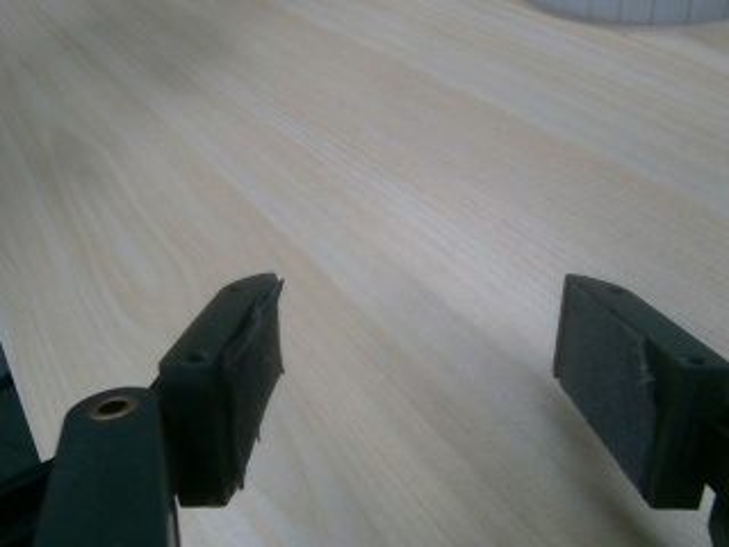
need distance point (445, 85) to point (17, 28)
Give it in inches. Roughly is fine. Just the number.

13

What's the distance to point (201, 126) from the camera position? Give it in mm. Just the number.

219

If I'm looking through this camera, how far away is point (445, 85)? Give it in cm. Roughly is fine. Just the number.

18

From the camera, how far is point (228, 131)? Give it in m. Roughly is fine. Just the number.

0.21

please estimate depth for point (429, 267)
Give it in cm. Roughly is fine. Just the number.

15

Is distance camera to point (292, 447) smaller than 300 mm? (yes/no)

yes

